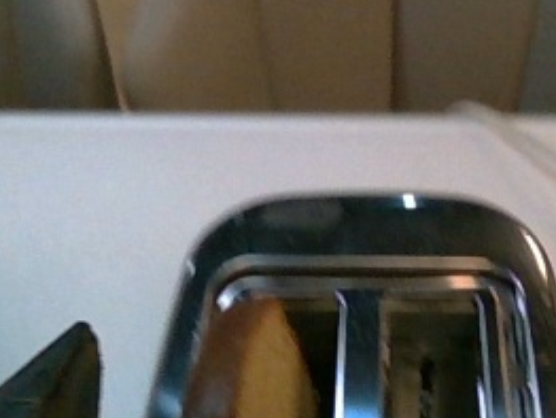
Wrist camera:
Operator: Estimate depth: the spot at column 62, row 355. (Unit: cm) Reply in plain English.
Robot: The camera sees the spot at column 62, row 355 at a depth of 9.4 centimetres.
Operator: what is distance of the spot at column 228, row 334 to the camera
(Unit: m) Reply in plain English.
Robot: Seen from the camera, the spot at column 228, row 334 lies at a depth of 0.287 metres.
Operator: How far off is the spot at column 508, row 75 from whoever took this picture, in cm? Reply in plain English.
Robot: Relative to the camera, the spot at column 508, row 75 sits at a depth of 80.7 centimetres.
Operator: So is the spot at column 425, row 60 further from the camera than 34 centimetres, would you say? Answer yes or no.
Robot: Yes.
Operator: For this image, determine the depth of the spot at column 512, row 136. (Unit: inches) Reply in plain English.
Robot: The distance from the camera to the spot at column 512, row 136 is 25.5 inches.
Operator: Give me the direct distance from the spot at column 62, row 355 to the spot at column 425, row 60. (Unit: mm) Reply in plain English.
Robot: Going straight from the spot at column 62, row 355 to the spot at column 425, row 60 covers 763 millimetres.
